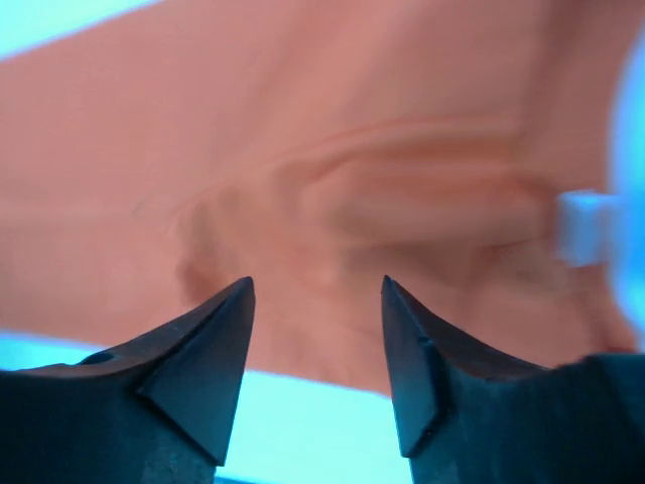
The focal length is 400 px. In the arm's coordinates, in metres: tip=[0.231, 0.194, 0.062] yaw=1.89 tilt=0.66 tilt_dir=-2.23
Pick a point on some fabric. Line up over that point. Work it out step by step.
Fabric: at (314, 148)
Spot straight below the gripper: (358, 249)
Gap right in the picture ≈ -0.024 m
Gap up in the picture ≈ 0.046 m
Picture right, in the arm's axes = (cos(yaw), sin(yaw)) = (cos(1.89), sin(1.89)) = (-0.314, 0.949)
Picture up, in the arm's axes = (-sin(yaw), cos(yaw)) = (-0.949, -0.314)
Move = gap right × picture right + gap up × picture up = -0.024 × (-0.314, 0.949) + 0.046 × (-0.949, -0.314) = (-0.036, -0.037) m
Target = tip + move = (0.231, 0.194) + (-0.036, -0.037) = (0.195, 0.157) m
Distance to move = √((-0.036)² + (-0.037)²) = 0.052 m
Lined up before the move (within 0.02 m)? 0.052 ≥ 0.02, so no
